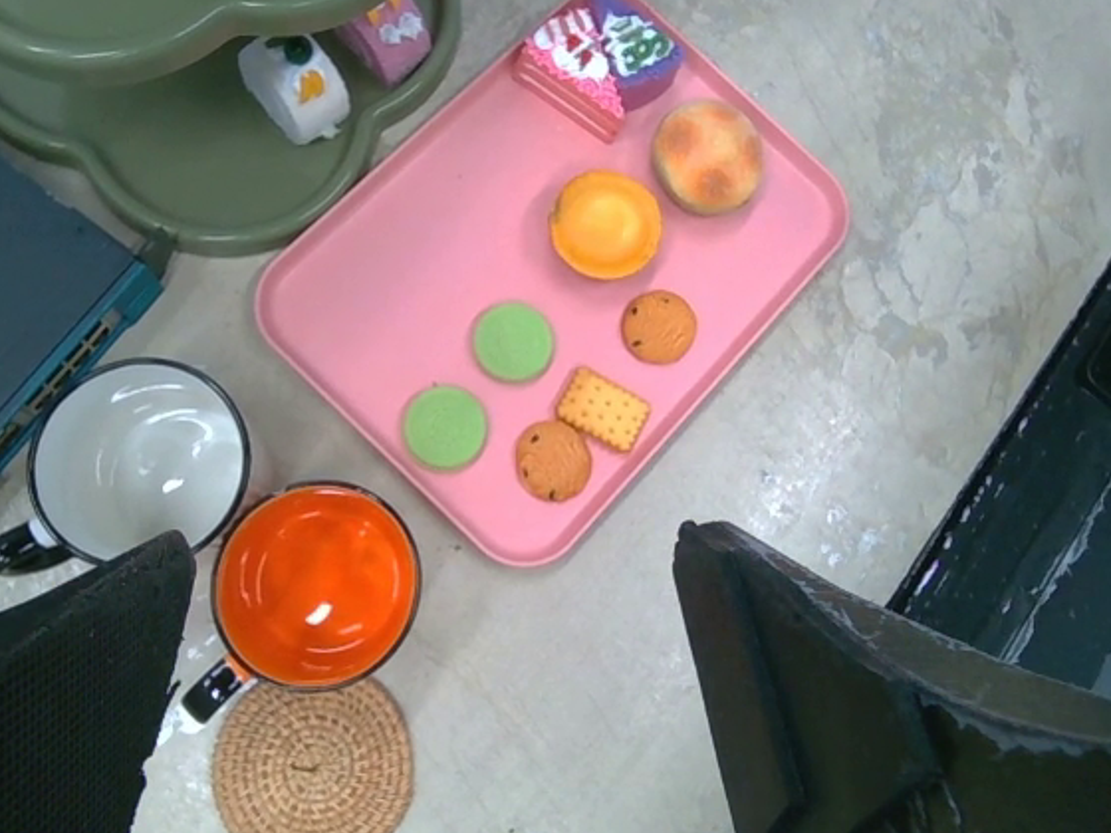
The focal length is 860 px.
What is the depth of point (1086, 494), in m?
0.498
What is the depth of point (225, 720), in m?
0.419
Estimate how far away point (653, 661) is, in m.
0.456
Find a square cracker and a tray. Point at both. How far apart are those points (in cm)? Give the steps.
Square cracker: pixel (600, 409), depth ≈ 46.8 cm
Tray: pixel (425, 250), depth ≈ 48.0 cm
Difference across the image ≈ 13.1 cm
Depth difference = 48.0 - 46.8 = 1.2 cm
Straight-line distance = √(difference across the image² + depth difference²) = √(13.1² + 1.2²) = 13.2 cm
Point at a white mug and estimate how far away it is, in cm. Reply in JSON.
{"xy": [143, 465], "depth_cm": 36.3}
